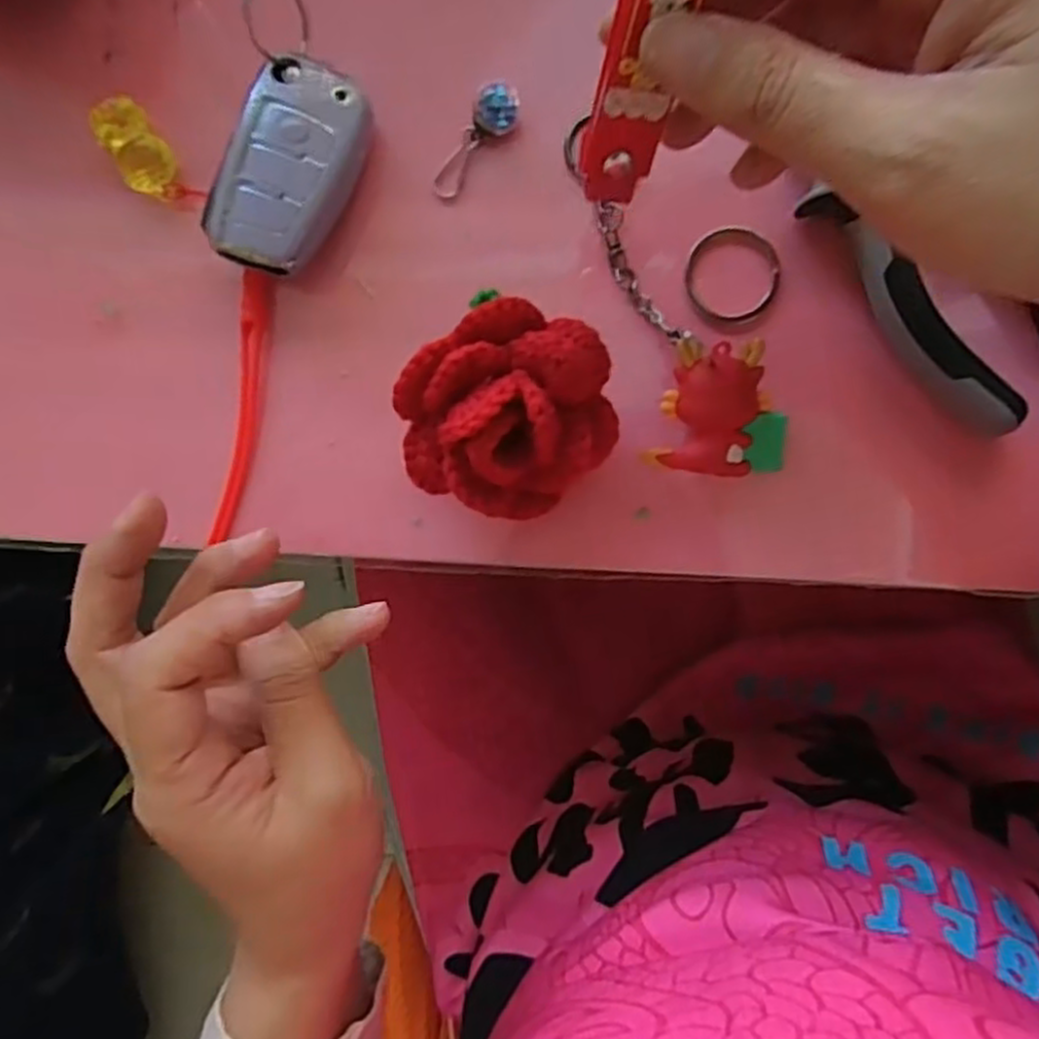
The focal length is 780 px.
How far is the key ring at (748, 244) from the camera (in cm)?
26.0
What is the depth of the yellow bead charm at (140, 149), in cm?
26.0
